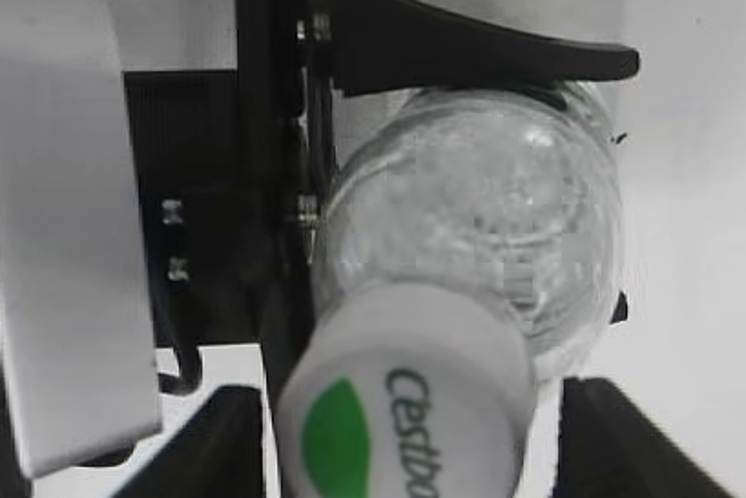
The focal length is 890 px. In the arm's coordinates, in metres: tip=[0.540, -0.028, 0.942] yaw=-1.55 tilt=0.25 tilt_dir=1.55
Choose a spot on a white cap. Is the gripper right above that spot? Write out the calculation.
White cap: pixel (409, 400)
Spot straight below the gripper: (412, 446)
Error right in the image ≈ 0.002 m
Error up in the image ≈ 0.014 m
Image right, in the arm's axes = (cos(yaw), sin(yaw)) = (cos(-1.55), sin(-1.55)) = (0.021, -1.000)
Image up, in the arm's axes = (-sin(yaw), cos(yaw)) = (1.000, 0.021)
Move = error right × image right + error up × image up = 0.002 × (0.021, -1.000) + 0.014 × (1.000, 0.021) = (0.014, -0.002) m
New position = tip + move = (0.540, -0.028) + (0.014, -0.002) = (0.554, -0.030) m
Length of the move = √(0.014² + (-0.002)²) = 0.014 m
Lined up (within 0.02 m)? 0.014 < 0.02, so yes
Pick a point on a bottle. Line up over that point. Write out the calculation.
Bottle: pixel (466, 247)
Spot straight below the gripper: (412, 446)
Error right in the image ≈ -0.001 m
Error up in the image ≈ 0.011 m
Image right, in the arm's axes = (cos(yaw), sin(yaw)) = (cos(-1.55), sin(-1.55)) = (0.021, -1.000)
Image up, in the arm's axes = (-sin(yaw), cos(yaw)) = (1.000, 0.021)
Move = error right × image right + error up × image up = -0.001 × (0.021, -1.000) + 0.011 × (1.000, 0.021) = (0.011, 0.001) m
New position = tip + move = (0.540, -0.028) + (0.011, 0.001) = (0.551, -0.027) m
Length of the move = √(0.011² + 0.001²) = 0.011 m
Lined up before moving (within 0.02 m)? 0.011 < 0.02, so yes
